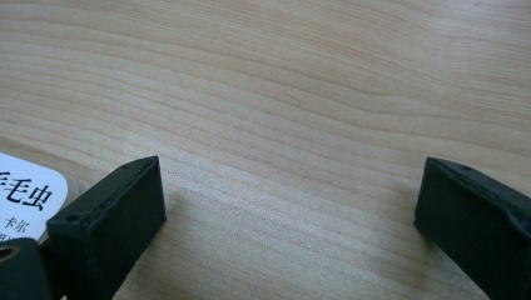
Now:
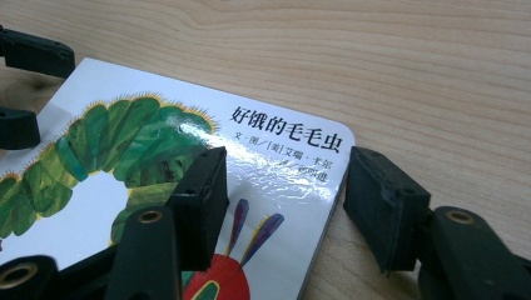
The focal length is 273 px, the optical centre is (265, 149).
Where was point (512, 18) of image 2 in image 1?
[269, 63]
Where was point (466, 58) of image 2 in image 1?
[224, 99]
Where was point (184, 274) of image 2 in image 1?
out of view
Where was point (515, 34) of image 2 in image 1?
[267, 79]
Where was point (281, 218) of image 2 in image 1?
out of view
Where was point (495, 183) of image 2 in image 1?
[215, 236]
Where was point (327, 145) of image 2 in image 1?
[31, 201]
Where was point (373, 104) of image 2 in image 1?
[123, 145]
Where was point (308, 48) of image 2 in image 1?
[76, 74]
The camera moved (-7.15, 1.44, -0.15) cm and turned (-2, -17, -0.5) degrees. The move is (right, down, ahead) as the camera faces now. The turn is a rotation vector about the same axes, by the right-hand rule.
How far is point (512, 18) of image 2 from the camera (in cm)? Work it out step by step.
Same point in image 1: (269, 63)
Lens distortion: small
Corrected for the turn = (269, 63) rotated by (2, 17, 0.5) degrees = (354, 48)
Disparity in x = 354 - 512 = -158 px
Pixels from centre = 354 - 265 = 89 px
Depth = (focal length * move right - pixels from centre * move ahead) / disparity = (273 * (-7.15) - 89 * (-0.15)) / (-158) = (-1951.95 - (-13.35)) / (-158) = -1938.6 / (-158) = 12.3 cm
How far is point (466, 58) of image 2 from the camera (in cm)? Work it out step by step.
Same point in image 1: (224, 99)
Lens distortion: small
Corrected for the turn = (224, 99) rotated by (2, 17, 0.5) degrees = (306, 89)
Disparity in x = 306 - 466 = -160 px
Pixels from centre = 306 - 265 = 41 px
Depth = (focal length * move right - pixels from centre * move ahead) / disparity = (273 * (-7.15) - 41 * (-0.15)) / (-160) = (-1951.95 - (-6.15)) / (-160) = -1945.8 / (-160) = 12.2 cm
